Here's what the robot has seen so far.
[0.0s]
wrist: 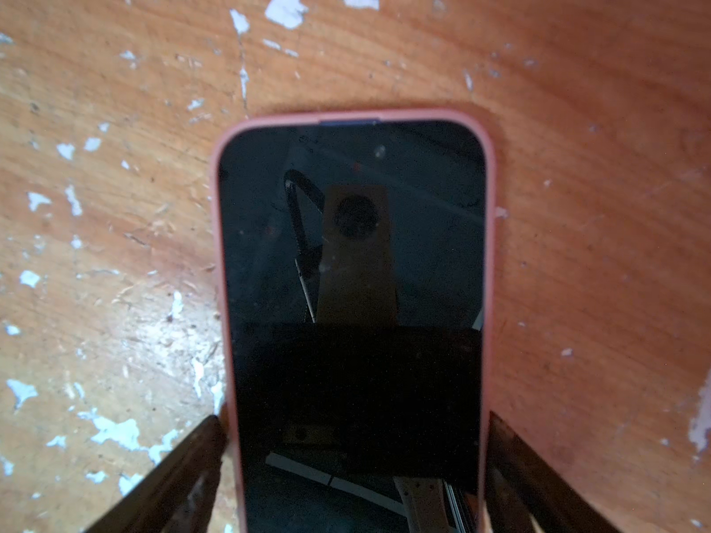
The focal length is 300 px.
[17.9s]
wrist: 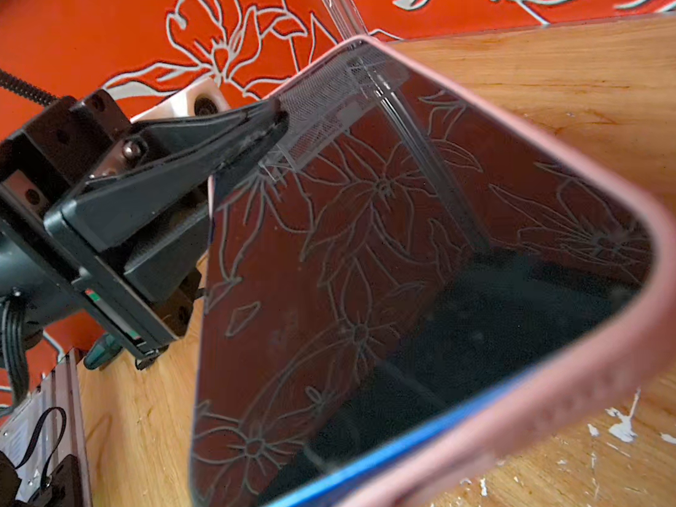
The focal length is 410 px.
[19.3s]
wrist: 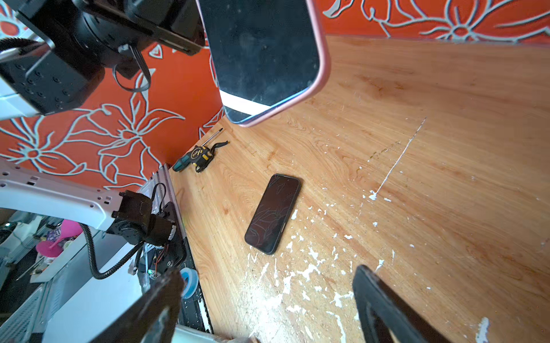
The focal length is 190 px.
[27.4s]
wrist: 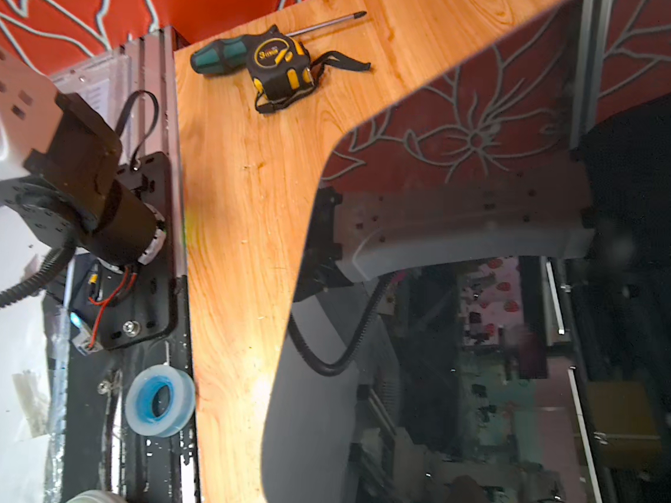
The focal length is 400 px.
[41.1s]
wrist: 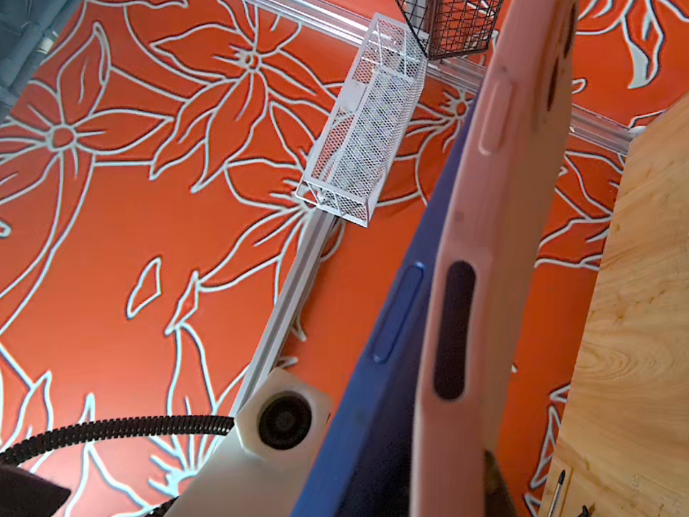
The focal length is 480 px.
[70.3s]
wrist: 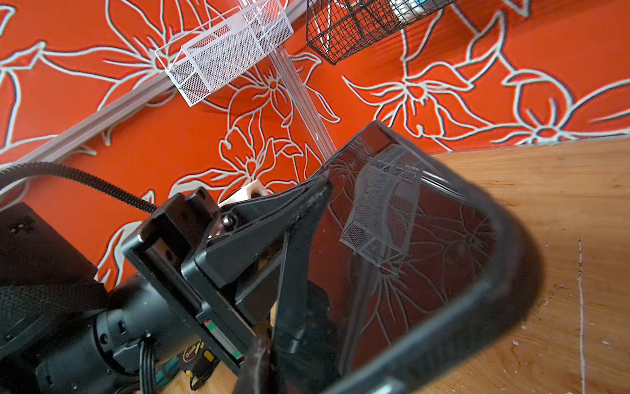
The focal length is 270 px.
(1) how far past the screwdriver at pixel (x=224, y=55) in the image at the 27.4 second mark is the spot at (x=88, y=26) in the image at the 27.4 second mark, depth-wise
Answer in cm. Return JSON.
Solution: {"estimate_cm": 7.3}
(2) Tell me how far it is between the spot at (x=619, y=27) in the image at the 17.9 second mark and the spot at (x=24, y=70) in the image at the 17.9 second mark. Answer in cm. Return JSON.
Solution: {"estimate_cm": 71.9}
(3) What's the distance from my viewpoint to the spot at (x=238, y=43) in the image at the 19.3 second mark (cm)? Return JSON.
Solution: {"estimate_cm": 12.2}
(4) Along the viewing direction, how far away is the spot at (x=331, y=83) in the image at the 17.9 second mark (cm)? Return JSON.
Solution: {"estimate_cm": 14.4}
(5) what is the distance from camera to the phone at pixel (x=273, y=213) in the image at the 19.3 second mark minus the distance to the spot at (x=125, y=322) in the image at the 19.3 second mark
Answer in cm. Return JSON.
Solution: {"estimate_cm": 32.3}
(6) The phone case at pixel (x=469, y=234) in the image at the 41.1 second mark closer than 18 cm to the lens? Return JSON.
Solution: {"estimate": true}
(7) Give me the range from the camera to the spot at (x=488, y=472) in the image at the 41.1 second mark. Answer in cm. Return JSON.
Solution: {"estimate_cm": 8.5}
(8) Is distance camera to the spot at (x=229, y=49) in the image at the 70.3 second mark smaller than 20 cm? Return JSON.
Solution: {"estimate": false}
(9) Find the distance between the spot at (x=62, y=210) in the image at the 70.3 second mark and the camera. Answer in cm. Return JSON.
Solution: {"estimate_cm": 46.8}
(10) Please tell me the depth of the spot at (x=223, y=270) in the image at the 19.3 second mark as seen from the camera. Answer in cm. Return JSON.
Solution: {"estimate_cm": 38.2}
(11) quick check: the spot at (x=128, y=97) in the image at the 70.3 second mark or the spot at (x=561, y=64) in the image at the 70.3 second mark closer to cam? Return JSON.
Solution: {"estimate": "spot at (x=561, y=64) in the image at the 70.3 second mark"}
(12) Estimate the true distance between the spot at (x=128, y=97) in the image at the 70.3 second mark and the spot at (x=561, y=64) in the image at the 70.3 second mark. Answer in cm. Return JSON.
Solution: {"estimate_cm": 74.2}
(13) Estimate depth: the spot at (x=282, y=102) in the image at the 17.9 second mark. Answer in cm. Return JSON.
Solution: {"estimate_cm": 15.5}
